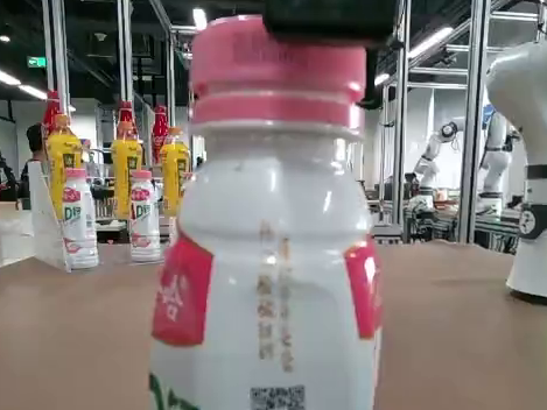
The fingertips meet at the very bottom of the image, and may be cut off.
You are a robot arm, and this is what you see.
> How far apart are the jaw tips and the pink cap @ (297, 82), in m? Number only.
0.107
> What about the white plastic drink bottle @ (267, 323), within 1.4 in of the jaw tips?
Nope.
